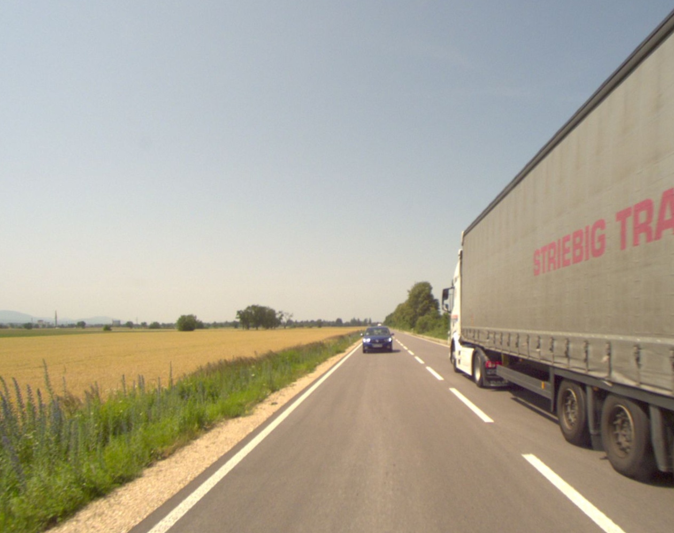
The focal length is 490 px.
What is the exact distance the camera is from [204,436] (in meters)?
7.58

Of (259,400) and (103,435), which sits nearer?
(103,435)

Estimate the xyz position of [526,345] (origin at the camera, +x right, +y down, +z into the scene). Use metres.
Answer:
(2.99, 1.21, 7.26)

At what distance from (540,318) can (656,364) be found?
2771 mm

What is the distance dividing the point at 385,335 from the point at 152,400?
2175cm

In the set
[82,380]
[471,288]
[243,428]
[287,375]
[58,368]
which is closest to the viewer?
[243,428]

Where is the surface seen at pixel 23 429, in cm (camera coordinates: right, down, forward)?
(-410, 217, 662)

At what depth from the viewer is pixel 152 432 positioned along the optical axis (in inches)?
312

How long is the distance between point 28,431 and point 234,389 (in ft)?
22.6

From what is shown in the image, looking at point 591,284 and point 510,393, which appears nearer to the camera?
point 591,284

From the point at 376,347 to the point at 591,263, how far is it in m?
22.2

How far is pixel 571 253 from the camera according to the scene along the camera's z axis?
5.61 m

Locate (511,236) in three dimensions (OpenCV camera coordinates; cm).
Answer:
(316, -53, 856)

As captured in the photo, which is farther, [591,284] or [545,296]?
[545,296]

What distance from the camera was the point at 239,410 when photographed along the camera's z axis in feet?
32.5

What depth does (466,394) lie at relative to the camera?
433 inches

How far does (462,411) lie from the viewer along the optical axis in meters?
8.82

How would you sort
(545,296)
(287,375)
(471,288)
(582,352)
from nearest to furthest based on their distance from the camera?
(582,352), (545,296), (471,288), (287,375)

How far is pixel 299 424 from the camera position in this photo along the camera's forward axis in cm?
828

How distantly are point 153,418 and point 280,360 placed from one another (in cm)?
1053

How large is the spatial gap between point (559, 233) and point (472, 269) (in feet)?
22.4

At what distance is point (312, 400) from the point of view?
35.8ft

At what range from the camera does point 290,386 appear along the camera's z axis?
14.3m
